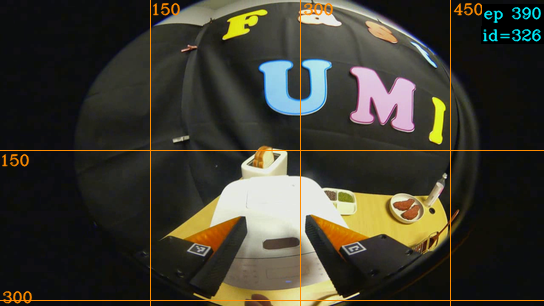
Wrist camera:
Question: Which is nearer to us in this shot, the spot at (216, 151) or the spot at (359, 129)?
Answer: the spot at (359, 129)

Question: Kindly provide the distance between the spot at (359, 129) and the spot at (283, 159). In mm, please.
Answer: 363 millimetres

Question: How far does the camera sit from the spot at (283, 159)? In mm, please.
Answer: 538 millimetres

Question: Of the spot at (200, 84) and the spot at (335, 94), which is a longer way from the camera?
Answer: the spot at (200, 84)

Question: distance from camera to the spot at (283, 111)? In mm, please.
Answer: 555 millimetres

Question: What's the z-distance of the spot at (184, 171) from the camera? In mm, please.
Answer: 734 millimetres

